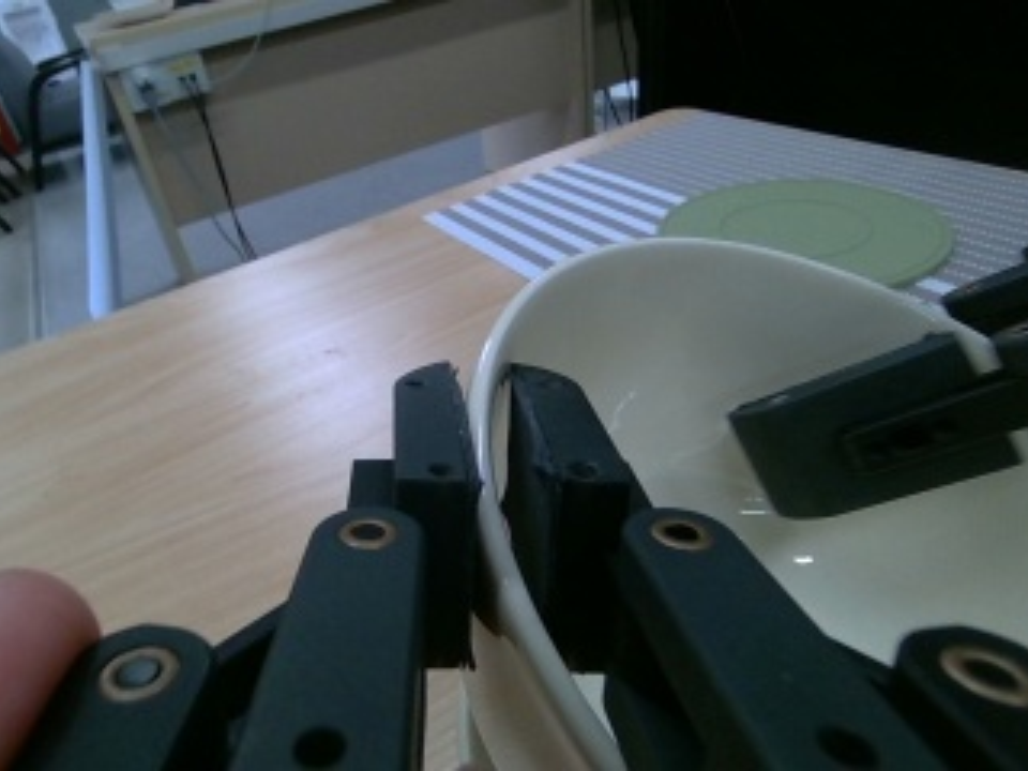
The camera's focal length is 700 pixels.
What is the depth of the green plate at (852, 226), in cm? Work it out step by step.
Actual span ≈ 15.1 cm
Edge pixels: (704, 196), (948, 252)
Span in the image = √((948 − 704)² + (252 − 196)²) = 250 px
Depth = focal length × actual span ÷ span in the image = 700 × 15.1 ÷ 250 = 42.3 cm
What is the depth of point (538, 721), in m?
0.069
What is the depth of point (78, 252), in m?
2.449
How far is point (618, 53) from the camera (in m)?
1.844
